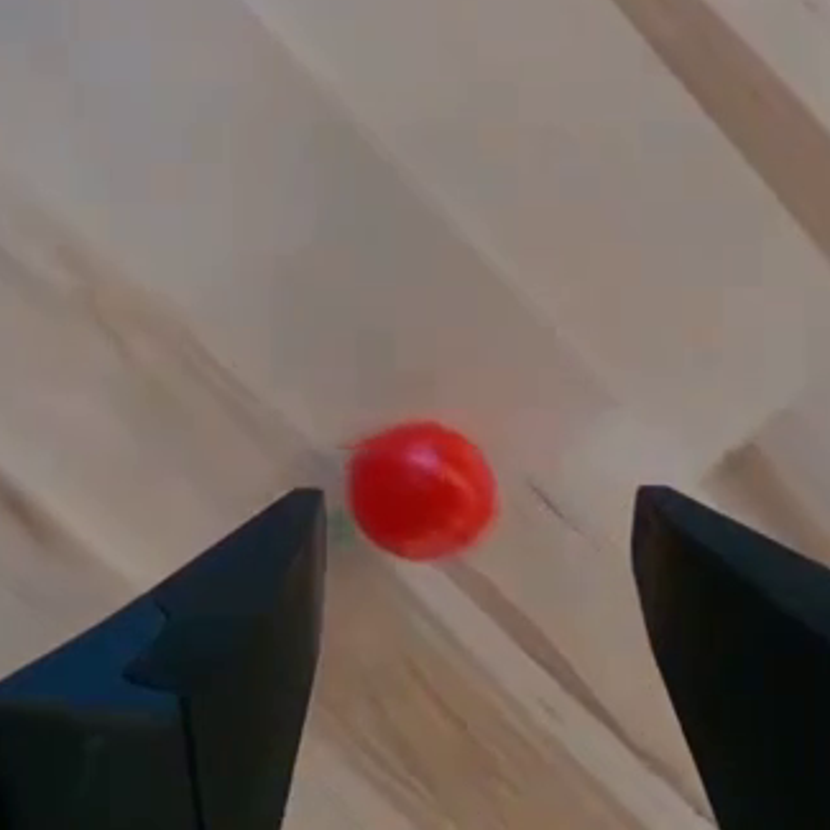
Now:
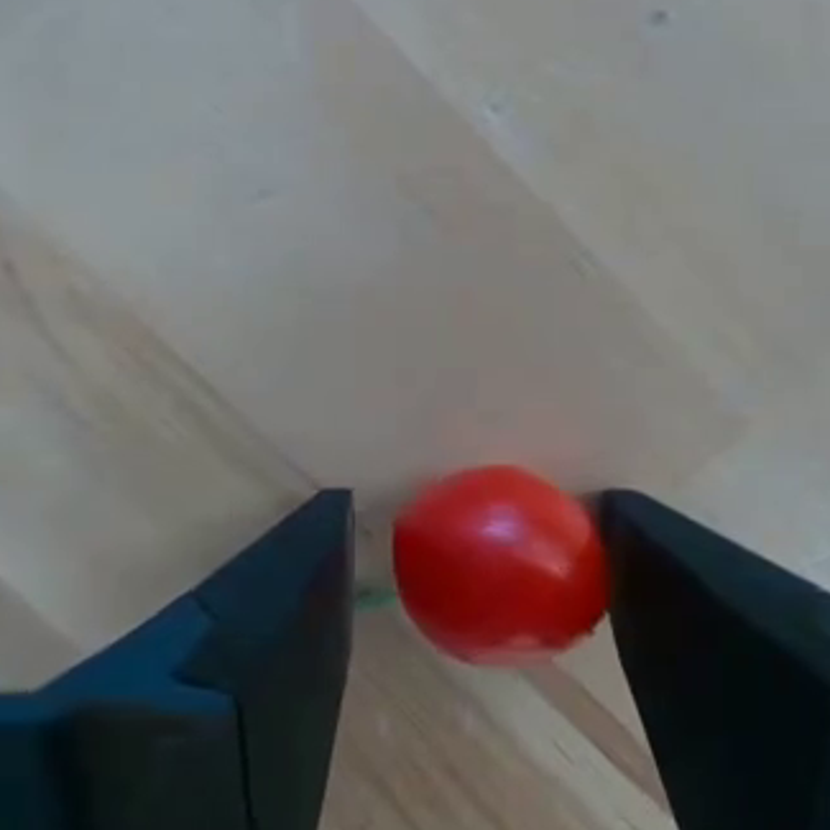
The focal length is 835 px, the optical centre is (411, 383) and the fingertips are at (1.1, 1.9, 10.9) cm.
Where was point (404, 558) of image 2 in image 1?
[356, 486]
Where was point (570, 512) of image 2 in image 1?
[476, 455]
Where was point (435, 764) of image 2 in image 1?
[401, 662]
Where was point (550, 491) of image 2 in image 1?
[461, 440]
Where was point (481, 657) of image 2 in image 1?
[411, 554]
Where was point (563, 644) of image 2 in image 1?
[470, 545]
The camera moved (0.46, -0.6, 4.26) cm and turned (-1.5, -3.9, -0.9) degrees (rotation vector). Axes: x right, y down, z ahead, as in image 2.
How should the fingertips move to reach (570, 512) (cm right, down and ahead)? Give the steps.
In image 1: (476, 455)
Lens distortion: small
Without the rotation = (476, 455) rotated by (1.5, 3.9, 0.9) degrees = (532, 435)
Shift in y = 435 − 512 = -77 px
Pixels from centre = 435 − 383 = 52 px
Depth = (focal length × move down − pixels from centre × move ahead) / shift = (835 × (-0.6) − 52 × 4.26) / (-77) = (-501 − 221.52) / (-77) = -722.52 / (-77) = 9.4 cm
Right of the camera = (x − centre x) × depth / focal length = (570 − 411) × 9.4 / 835 = 1.8 cm
Down from the camera = (y − centre y) × depth / focal length = (512 − 383) × 9.4 / 835 = 1.5 cm
Offset = (right, down, depth) − fingertips = (1.8, 1.5, 9.4) − (1.1, 1.9, 10.9) = (0.7, -0.4, -1.5) cm
Between the fingers? yes
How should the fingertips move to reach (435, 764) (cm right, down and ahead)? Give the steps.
In image 1: (401, 662)
Lens distortion: small
Without the rotation = (401, 662) rotated by (1.5, 3.9, 0.9) degrees = (454, 639)
Shift in y = 639 − 764 = -125 px
Pixels from centre = 639 − 383 = 256 px
Depth = (focal length × move down − pixels from centre × move ahead) / shift = (835 × (-0.6) − 256 × 4.26) / (-125) = (-501 − 1090.56) / (-125) = -1591.56 / (-125) = 12.7 cm
Right of the camera = (x − centre x) × depth / focal length = (435 − 411) × 12.7 / 835 = 0.4 cm
Down from the camera = (y − centre y) × depth / focal length = (764 − 383) × 12.7 / 835 = 5.8 cm
Offset = (right, down, depth) − fingertips = (0.4, 5.8, 12.7) − (1.1, 1.9, 10.9) = (-0.7, 3.9, 1.8) cm
Between the fingers? no
